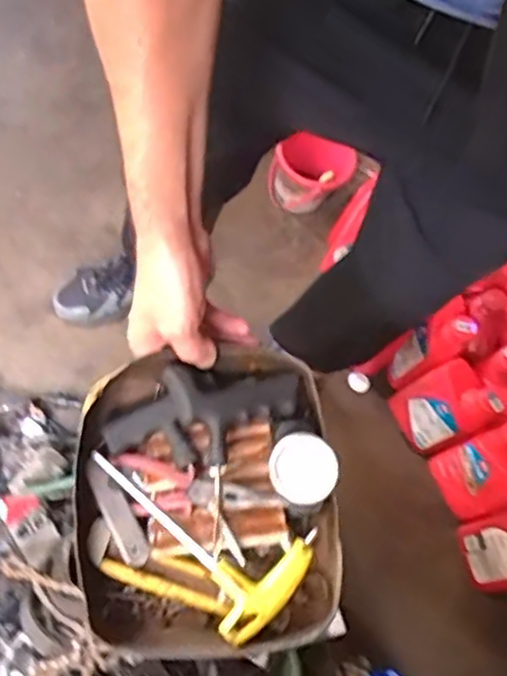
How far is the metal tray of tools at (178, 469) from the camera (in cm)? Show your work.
Edge pixels: (221, 348), (221, 659)
True size ~ 23.5 cm
Size in the image = 659 - 348 = 311 px
Focal length ~ 670 px
Depth = focal length * true size / size in the image = 670 * 23.5 / 311 = 50.6 cm
